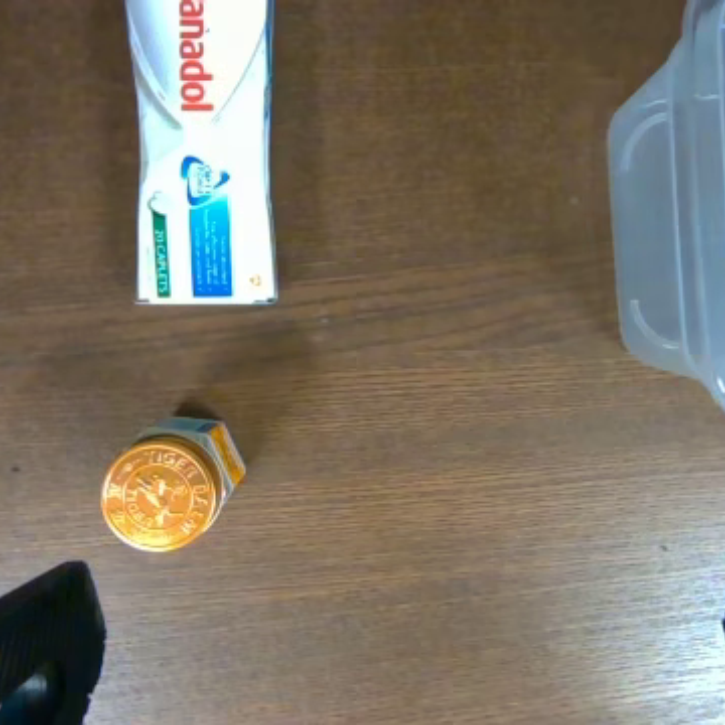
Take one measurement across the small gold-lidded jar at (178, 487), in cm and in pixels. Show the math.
True span ~ 3.7 cm
Edges: (133, 445), (214, 521)
Span in the image = sqrt((214 - 133)**2 + (521 - 445)**2) = 111 px
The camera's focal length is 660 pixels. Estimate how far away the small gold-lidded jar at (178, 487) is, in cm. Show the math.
Depth = focal length * true span / span in the image = 660 * 3.7 / 111 = 22.0 cm
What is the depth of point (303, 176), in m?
0.269
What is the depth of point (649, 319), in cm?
28.2
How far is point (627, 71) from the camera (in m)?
0.277
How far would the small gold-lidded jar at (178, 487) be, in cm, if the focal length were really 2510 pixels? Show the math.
Depth = focal length * true span / span in the image = 2510 * 3.7 / 111 = 83.7 cm
